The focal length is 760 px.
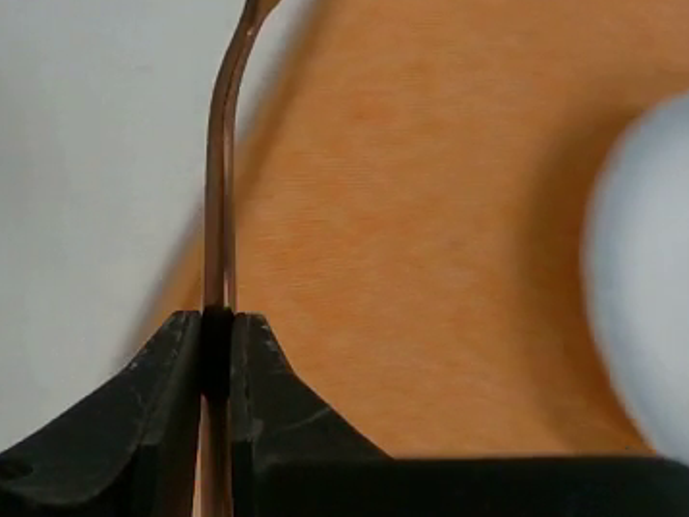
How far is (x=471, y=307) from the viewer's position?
32.0cm

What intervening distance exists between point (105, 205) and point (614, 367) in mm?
201

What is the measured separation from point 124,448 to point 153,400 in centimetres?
1.6

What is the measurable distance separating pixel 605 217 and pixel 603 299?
3.3cm

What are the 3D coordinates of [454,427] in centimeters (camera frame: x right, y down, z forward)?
(4.3, 6.7, 30.8)

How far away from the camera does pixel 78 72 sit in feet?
0.91

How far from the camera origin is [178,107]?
29.1 centimetres

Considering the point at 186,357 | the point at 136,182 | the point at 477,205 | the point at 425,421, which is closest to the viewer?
the point at 186,357

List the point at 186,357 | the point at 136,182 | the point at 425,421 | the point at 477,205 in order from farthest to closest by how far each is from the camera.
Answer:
the point at 477,205 → the point at 425,421 → the point at 136,182 → the point at 186,357

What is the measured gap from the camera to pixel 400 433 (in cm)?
29.8

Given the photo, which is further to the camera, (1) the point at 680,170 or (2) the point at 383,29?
(1) the point at 680,170

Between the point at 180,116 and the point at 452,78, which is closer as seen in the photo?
the point at 180,116

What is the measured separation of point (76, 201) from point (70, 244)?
0.053 feet

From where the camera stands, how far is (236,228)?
0.894 ft

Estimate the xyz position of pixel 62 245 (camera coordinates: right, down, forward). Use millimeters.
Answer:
(-103, -5, 267)

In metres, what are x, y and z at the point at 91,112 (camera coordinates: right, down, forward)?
(-0.096, -0.055, 0.278)

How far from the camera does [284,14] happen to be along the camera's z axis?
0.31 metres

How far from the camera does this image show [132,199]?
10.98 inches

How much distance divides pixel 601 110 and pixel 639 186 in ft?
0.17

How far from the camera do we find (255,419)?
0.294ft

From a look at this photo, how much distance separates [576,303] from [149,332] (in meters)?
0.18

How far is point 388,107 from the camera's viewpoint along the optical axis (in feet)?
1.03

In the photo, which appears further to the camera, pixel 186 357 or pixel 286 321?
pixel 286 321
